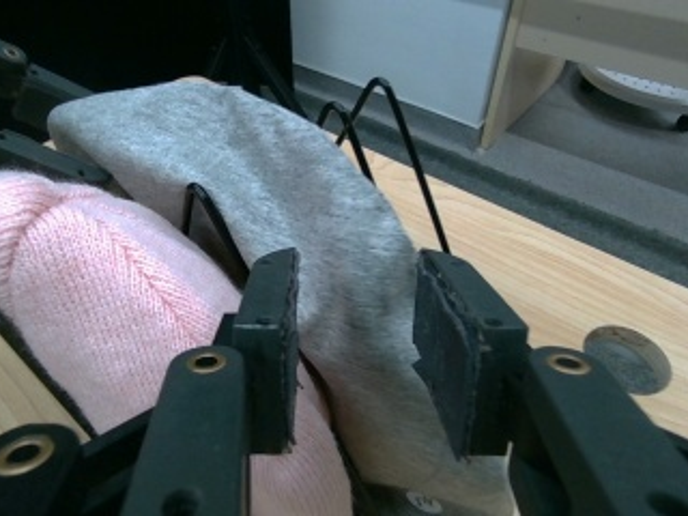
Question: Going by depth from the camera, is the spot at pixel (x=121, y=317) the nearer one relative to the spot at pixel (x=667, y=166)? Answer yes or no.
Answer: Yes.

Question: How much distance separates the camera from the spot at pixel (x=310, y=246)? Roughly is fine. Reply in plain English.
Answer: 14 centimeters.

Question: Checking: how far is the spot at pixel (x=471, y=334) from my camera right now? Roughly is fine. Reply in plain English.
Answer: About 8 centimeters from the camera.

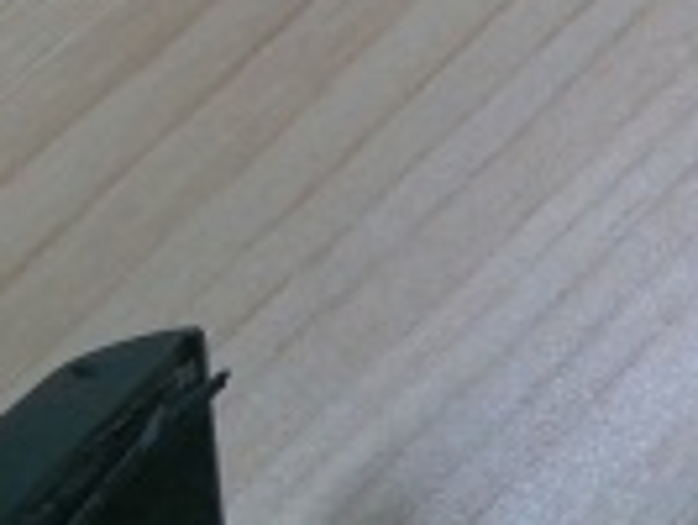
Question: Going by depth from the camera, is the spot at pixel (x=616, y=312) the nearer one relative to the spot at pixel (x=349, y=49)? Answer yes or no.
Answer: Yes.

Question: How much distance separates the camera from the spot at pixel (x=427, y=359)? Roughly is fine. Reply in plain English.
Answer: 13 centimeters.

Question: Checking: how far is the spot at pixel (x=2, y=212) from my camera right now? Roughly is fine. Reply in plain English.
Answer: About 16 centimeters from the camera.

